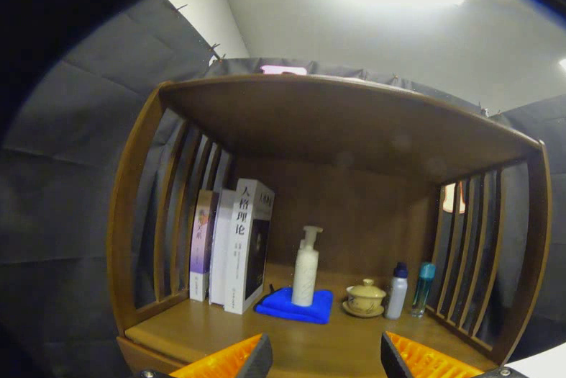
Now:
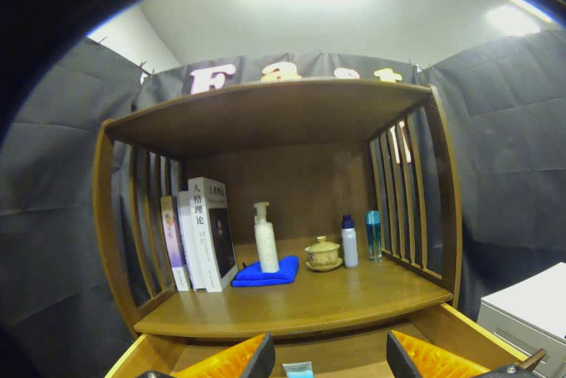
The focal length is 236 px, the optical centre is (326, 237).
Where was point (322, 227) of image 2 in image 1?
[367, 267]
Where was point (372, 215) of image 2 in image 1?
[427, 268]
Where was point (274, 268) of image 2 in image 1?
[307, 302]
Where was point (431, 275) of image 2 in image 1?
[480, 344]
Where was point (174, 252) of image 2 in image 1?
[198, 255]
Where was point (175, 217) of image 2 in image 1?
[211, 217]
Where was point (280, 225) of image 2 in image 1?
[324, 256]
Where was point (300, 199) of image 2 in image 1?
[353, 230]
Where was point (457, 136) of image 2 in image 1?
[513, 194]
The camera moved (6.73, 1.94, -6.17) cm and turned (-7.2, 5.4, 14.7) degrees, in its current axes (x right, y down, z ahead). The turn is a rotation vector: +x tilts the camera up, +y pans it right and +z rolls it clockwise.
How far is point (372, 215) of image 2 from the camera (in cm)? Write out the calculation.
In image 1: (427, 268)
Lens distortion: too large to triangulate
Depth by eye ~ 54.7 cm
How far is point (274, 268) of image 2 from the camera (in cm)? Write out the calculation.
In image 1: (307, 302)
Lens distortion: too large to triangulate
Depth by eye ~ 52.2 cm
